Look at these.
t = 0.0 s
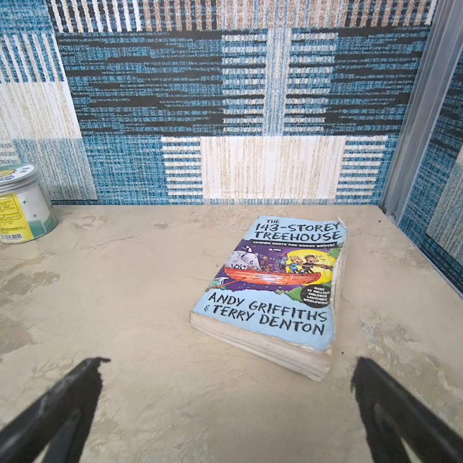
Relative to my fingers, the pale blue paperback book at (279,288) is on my right.
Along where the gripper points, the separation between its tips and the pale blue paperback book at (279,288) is 15 centimeters.
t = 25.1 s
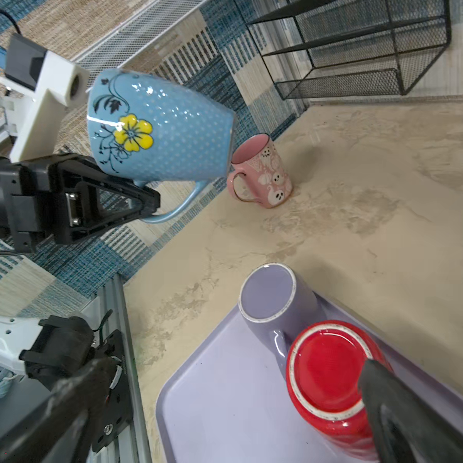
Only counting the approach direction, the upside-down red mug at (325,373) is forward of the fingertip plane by 8 centimeters.
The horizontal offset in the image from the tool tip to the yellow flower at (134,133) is 7 centimeters to the left.
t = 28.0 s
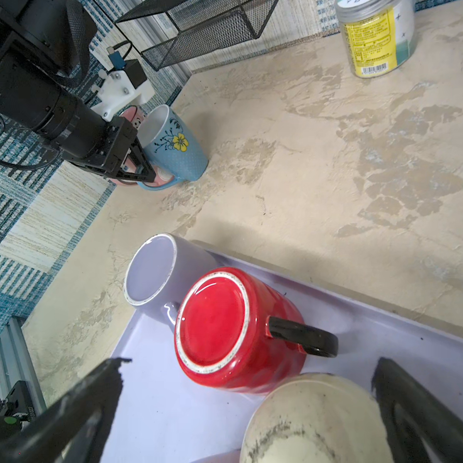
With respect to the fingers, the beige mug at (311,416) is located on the right.
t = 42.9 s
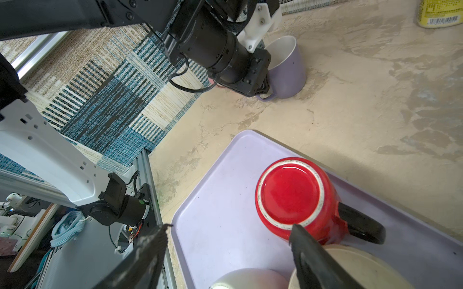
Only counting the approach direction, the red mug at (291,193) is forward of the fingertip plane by 7 centimeters.
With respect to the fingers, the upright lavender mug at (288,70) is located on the right.
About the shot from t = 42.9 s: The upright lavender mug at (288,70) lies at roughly 31 centimeters from the camera.
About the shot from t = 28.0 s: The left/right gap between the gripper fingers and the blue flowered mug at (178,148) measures 10 centimeters to the left.
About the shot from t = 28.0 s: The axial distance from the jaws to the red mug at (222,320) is 8 centimeters.
